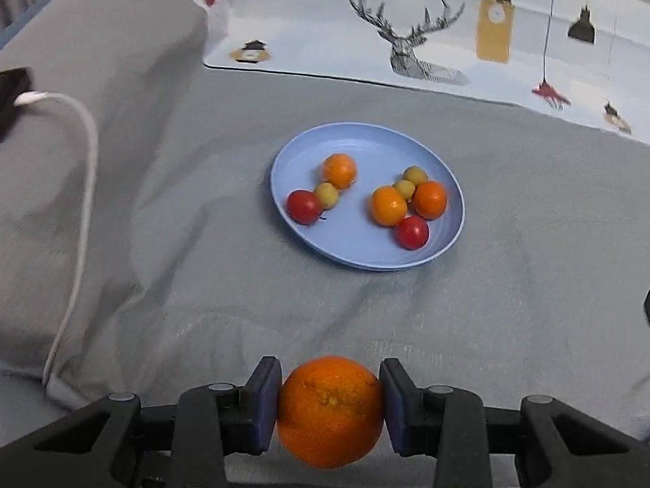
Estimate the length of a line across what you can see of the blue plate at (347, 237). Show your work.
Actual size: about 19.5 cm
Edge pixels: (273, 196), (462, 196)
Size in the image = 462 - 273 = 189 px
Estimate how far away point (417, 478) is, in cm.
30.3
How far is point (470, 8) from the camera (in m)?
0.639
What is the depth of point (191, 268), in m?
0.382
